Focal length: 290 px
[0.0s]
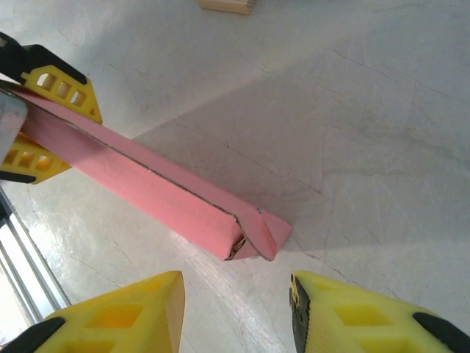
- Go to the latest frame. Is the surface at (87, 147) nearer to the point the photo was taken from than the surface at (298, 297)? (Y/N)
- N
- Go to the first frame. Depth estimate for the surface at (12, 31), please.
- 16.7 inches
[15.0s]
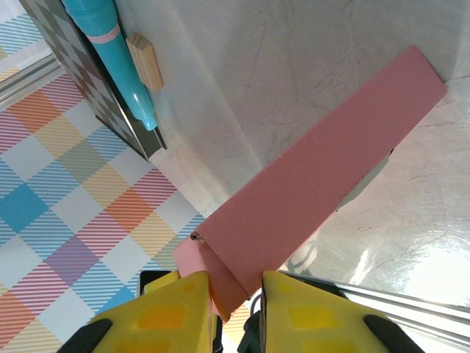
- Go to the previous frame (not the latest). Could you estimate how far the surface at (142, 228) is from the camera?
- 12.0 inches
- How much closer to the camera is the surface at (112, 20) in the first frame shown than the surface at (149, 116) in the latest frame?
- 2.8 inches
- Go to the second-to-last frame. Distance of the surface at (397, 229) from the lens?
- 8.8 inches
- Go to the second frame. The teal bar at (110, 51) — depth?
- 12.5 inches
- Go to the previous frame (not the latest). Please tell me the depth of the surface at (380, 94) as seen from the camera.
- 9.4 inches
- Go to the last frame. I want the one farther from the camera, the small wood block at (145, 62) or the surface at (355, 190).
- the small wood block at (145, 62)
